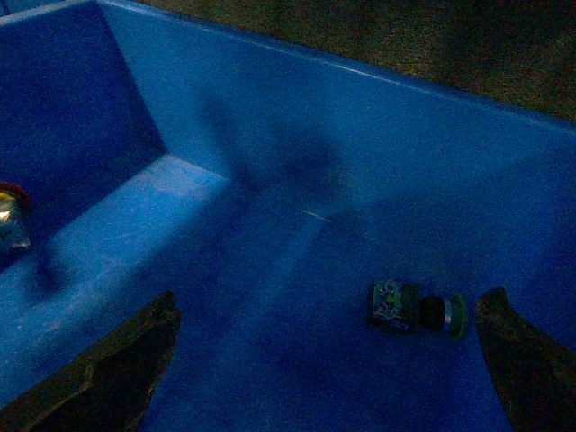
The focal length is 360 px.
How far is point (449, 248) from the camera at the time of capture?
0.33m

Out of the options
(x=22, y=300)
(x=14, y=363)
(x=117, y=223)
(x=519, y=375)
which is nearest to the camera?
(x=519, y=375)

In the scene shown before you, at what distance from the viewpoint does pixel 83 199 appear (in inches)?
15.61

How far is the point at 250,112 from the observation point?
0.35 metres

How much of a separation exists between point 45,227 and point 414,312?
363 millimetres

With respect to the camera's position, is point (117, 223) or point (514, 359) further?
point (117, 223)

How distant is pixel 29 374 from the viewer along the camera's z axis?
273mm

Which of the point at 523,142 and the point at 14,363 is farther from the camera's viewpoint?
the point at 14,363

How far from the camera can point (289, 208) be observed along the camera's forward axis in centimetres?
39.6

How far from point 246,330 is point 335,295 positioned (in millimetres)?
84

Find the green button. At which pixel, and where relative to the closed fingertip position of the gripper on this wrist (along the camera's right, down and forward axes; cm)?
[416, 309], offset (9.1, 4.6, 18.7)

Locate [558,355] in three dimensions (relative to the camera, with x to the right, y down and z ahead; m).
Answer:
(0.056, 0.028, 0.075)

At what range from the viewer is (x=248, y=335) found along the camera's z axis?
0.983ft

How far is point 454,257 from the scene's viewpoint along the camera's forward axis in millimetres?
329

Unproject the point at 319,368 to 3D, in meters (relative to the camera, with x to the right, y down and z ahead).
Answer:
(0.023, 0.114, 0.282)

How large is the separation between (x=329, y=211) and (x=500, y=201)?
0.16 m

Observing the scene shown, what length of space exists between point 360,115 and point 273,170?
0.12 meters

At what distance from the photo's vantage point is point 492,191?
274 millimetres
